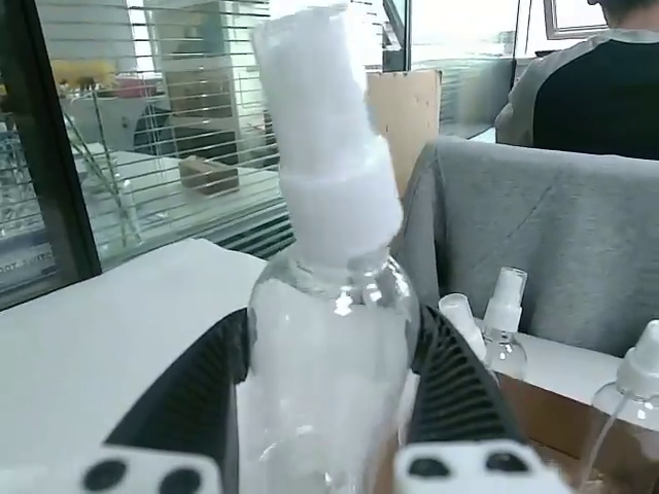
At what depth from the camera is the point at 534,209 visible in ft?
1.557

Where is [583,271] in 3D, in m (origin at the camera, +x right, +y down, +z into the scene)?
(0.240, 0.024, 0.459)

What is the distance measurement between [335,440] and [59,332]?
0.557 m

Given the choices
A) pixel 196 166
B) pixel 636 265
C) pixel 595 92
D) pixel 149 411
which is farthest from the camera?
pixel 196 166

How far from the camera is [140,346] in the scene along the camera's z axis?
1.740 ft

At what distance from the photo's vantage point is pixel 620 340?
463 millimetres

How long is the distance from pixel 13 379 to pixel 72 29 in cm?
54.7

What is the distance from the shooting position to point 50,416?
43.1 cm

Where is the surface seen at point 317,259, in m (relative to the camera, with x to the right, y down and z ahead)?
(-0.005, 0.003, 0.105)

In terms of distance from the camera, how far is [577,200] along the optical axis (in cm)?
44.2

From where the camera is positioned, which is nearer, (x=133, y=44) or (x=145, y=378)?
(x=145, y=378)

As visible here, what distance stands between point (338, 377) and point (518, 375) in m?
0.264

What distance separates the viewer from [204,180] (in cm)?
94.8

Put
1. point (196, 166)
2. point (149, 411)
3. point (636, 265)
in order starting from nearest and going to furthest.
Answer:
point (149, 411) < point (636, 265) < point (196, 166)

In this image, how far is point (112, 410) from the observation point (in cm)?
43.5

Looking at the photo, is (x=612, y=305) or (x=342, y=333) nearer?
(x=342, y=333)

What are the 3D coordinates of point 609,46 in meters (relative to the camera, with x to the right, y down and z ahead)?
(0.382, -0.284, 0.658)

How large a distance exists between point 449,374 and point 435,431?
1.6 centimetres

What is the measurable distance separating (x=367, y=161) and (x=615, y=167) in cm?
40.6

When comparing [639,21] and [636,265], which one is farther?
[639,21]

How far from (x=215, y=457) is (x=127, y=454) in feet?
0.047

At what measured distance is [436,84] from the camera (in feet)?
3.961

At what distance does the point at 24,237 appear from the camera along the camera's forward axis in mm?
677
